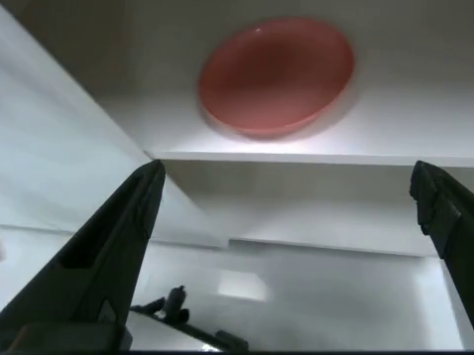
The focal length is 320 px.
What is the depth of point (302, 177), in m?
0.580
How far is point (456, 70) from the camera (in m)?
0.289
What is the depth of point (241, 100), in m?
0.317
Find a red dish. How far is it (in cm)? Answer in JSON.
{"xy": [276, 73], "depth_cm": 32.8}
